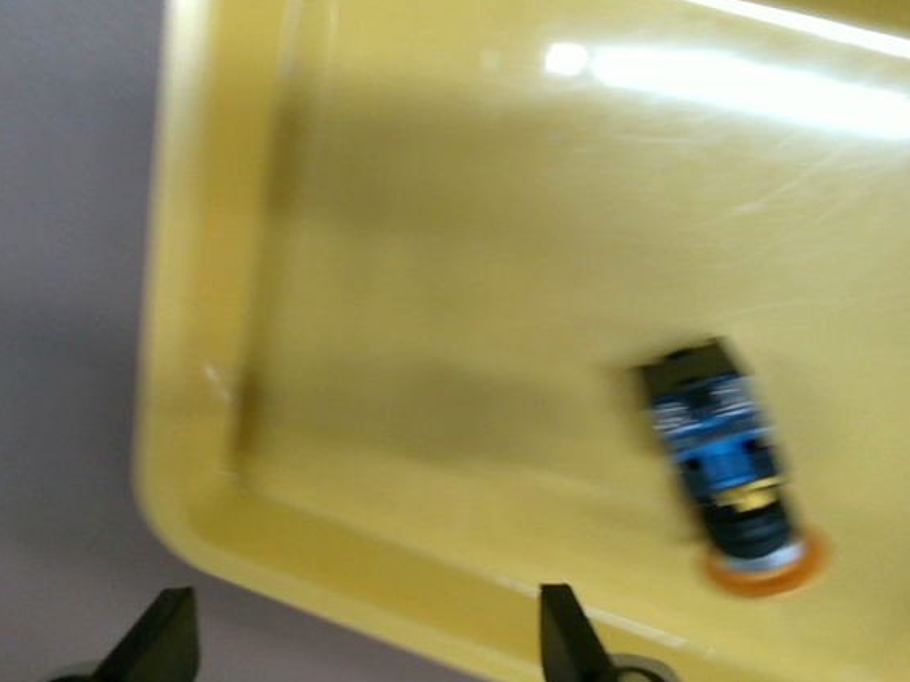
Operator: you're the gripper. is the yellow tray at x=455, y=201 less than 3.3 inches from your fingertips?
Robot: No
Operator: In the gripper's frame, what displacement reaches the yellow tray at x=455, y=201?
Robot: Right: 1.0 inches, up: 4.3 inches, forward: 2.1 inches
